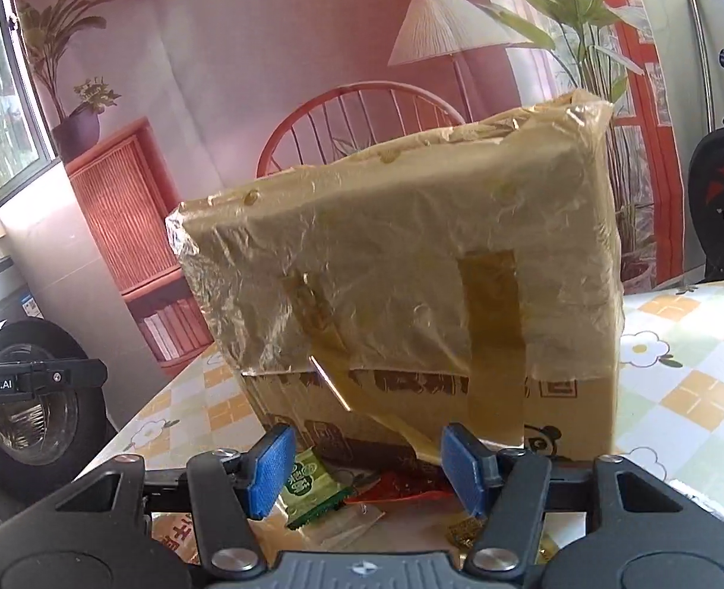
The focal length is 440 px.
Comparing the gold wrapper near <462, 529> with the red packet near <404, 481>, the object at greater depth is the red packet.
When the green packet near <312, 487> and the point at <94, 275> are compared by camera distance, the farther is the point at <94, 275>.
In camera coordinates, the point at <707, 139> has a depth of 88.4 cm.
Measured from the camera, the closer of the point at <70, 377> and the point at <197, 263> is the point at <70, 377>.
